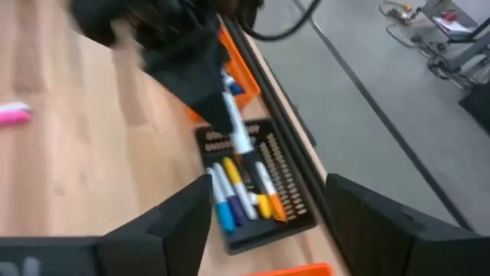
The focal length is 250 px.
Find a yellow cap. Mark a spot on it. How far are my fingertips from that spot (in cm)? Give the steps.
Where the fingertips would meet: pixel (270, 181), depth ≈ 10.9 cm
Yellow cap: pixel (232, 171), depth ≈ 34.1 cm
Forward = object depth − fingertip depth = 34.1 − 10.9 = 23.2 cm
Right of the fingertips ≈ -2.9 cm
Down from the fingertips ≈ 2.6 cm
Total distance = √(forward² + right² + down²) = √(23.2² + (-2.9)² + 2.6²) = 23.5 cm
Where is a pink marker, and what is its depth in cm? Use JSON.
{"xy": [14, 117], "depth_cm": 31.5}
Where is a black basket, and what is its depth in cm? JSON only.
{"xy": [261, 231], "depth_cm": 31.6}
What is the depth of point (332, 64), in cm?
200.1
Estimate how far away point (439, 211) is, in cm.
146.4
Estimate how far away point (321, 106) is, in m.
1.701
